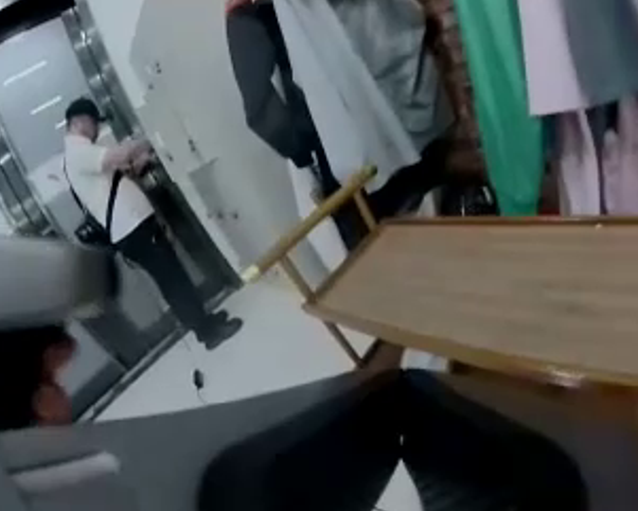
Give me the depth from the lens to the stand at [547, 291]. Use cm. roughly 34.0 cm
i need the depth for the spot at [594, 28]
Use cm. roughly 24.1 cm
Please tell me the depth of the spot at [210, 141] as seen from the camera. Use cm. roughly 155.0 cm
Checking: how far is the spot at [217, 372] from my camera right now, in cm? roughly 181.2 cm
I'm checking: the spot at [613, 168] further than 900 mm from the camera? no
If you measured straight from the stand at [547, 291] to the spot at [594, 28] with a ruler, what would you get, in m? roughly 0.358 m
